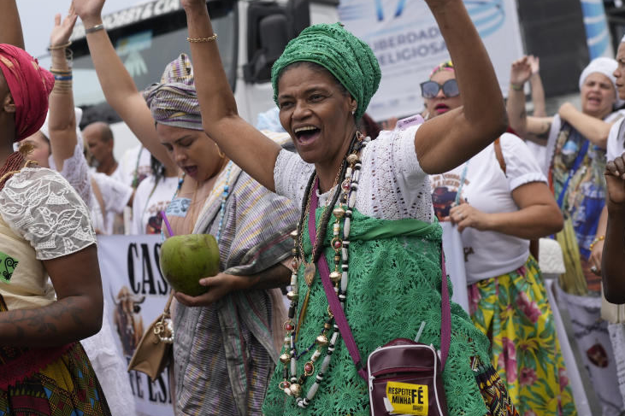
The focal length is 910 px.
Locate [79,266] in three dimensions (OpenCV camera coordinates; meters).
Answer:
(-0.67, 0.17, 2.65)

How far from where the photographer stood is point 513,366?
174 inches

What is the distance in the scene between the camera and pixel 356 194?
260 cm

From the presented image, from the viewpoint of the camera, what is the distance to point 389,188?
254 centimetres

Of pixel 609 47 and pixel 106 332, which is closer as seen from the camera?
pixel 106 332

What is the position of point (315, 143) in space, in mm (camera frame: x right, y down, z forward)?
(8, -189, 2644)

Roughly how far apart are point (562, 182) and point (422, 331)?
362 cm

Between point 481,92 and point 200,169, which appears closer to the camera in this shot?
point 481,92

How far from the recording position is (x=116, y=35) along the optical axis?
9.56m

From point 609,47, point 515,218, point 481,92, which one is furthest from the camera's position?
point 609,47

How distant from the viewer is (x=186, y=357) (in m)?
3.79

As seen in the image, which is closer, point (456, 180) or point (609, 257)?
point (609, 257)

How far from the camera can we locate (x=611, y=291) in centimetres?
315

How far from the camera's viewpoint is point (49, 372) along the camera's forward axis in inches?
106

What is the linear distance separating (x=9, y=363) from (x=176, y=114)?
1.55m

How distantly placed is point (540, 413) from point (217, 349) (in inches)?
67.3

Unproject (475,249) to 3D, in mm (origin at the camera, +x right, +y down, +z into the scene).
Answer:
(803, 201, 4504)

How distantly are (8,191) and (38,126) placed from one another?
49cm

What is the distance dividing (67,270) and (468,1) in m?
13.1

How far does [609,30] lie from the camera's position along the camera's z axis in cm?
1606

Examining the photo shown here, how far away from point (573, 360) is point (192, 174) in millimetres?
2376

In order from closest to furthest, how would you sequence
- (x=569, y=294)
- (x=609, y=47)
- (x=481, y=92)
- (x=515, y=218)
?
(x=481, y=92), (x=515, y=218), (x=569, y=294), (x=609, y=47)

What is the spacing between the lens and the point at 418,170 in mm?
2501
